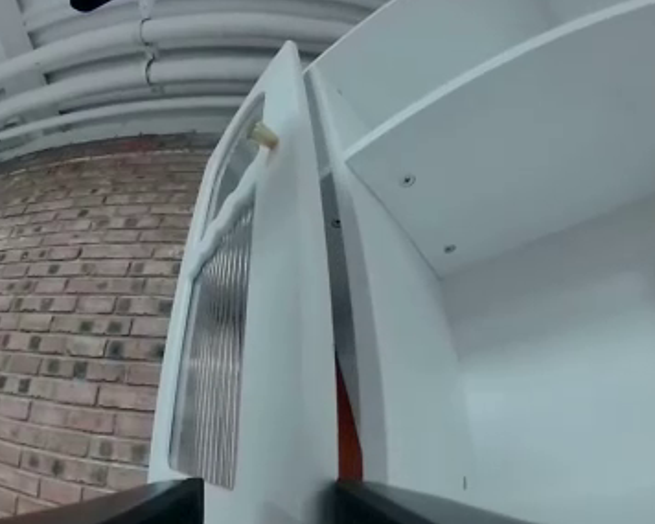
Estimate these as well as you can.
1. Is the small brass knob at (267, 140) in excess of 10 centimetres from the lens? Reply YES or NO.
YES
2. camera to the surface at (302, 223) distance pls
14.0 centimetres
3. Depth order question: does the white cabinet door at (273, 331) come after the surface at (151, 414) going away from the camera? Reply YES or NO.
NO
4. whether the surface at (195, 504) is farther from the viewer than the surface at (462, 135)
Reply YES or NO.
NO
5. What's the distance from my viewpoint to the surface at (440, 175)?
27.0 centimetres
